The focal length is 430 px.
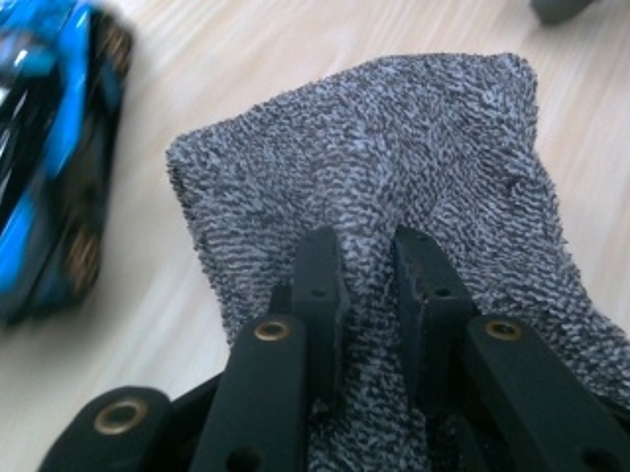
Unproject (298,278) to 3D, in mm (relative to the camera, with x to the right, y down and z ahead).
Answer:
(-3, 8, 84)

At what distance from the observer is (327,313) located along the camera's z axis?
0.08 metres

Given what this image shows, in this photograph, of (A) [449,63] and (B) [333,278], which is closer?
(B) [333,278]

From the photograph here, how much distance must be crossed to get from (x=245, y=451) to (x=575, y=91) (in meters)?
0.19

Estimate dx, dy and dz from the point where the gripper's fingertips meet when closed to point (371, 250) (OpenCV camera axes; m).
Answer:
(0.001, -0.003, -0.013)

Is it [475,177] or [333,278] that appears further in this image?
[475,177]

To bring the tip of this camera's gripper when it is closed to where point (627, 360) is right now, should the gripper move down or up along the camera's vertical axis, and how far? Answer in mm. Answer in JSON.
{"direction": "down", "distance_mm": 20}

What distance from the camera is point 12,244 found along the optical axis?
0.388 ft

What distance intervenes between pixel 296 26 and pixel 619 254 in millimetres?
159

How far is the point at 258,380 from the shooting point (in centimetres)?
6.1

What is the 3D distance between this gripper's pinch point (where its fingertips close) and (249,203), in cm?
3.7

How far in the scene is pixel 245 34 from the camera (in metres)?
0.19

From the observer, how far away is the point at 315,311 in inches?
3.02

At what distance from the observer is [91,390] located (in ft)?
0.43

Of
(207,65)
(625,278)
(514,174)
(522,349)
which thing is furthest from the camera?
(207,65)

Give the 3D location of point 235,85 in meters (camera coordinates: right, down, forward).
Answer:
(-0.033, -0.062, 0.177)

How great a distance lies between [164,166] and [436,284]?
120 millimetres

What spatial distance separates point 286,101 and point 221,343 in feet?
0.27

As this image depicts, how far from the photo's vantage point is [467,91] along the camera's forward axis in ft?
0.43

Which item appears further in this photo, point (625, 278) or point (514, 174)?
point (625, 278)

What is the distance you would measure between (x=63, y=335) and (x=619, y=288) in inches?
7.23

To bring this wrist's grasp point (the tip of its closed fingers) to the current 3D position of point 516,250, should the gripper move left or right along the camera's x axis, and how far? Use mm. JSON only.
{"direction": "right", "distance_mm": 39}

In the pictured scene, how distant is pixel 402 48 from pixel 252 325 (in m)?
0.15

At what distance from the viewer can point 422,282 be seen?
80 millimetres

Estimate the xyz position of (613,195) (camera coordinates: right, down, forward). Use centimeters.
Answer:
(11.1, -1.5, 15.5)

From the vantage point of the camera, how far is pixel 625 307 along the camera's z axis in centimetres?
13.9

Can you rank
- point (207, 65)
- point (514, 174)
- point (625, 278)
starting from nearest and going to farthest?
1. point (514, 174)
2. point (625, 278)
3. point (207, 65)
